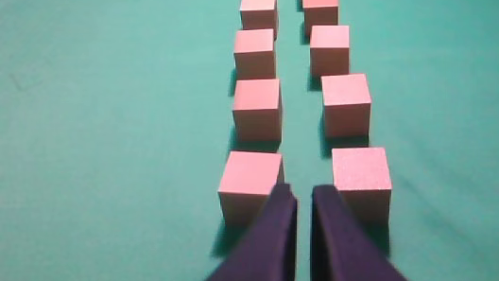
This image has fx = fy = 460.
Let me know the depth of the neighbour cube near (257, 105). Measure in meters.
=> Looks like 0.30 m.
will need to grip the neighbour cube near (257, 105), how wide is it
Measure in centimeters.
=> roughly 3 cm
